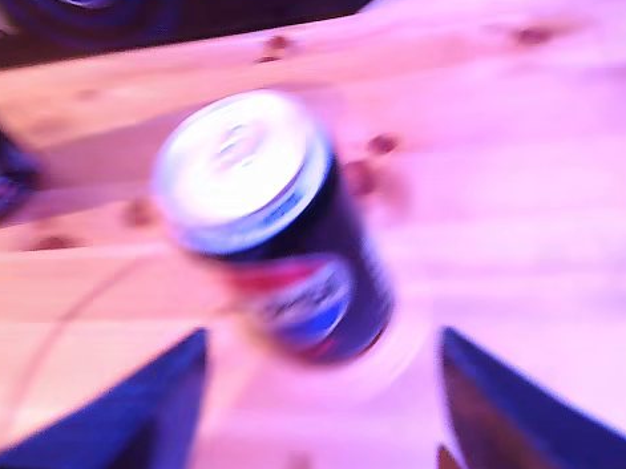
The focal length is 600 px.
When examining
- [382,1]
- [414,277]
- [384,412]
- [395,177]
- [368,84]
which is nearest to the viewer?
[384,412]

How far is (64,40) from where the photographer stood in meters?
0.463

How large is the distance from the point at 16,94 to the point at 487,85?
14.35 inches

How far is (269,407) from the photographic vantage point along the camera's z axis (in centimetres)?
26.9

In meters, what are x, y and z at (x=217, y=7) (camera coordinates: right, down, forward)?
(-0.066, -0.157, 0.413)

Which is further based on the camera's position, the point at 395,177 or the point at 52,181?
the point at 52,181

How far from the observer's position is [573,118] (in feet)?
0.993

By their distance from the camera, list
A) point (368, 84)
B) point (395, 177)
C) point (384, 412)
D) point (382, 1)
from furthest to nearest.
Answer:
1. point (382, 1)
2. point (368, 84)
3. point (395, 177)
4. point (384, 412)

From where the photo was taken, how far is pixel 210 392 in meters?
0.283

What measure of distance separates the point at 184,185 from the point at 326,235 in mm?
50

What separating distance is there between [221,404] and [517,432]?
0.669 ft

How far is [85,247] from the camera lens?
0.360 m

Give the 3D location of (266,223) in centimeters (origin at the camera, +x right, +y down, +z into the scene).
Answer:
(-1.4, -0.3, 18.6)

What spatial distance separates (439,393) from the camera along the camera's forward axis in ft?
0.820

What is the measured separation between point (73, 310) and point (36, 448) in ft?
0.886

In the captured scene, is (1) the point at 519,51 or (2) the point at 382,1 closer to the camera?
(1) the point at 519,51

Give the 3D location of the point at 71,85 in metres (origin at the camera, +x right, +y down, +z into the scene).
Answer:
(-0.186, -0.115, 0.462)

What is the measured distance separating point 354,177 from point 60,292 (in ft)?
0.589

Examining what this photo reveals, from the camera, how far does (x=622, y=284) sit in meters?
0.251

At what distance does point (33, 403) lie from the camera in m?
0.309

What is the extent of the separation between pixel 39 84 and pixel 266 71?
20.3 centimetres

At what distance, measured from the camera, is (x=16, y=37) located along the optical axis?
469 millimetres

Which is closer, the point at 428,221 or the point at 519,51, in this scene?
the point at 428,221
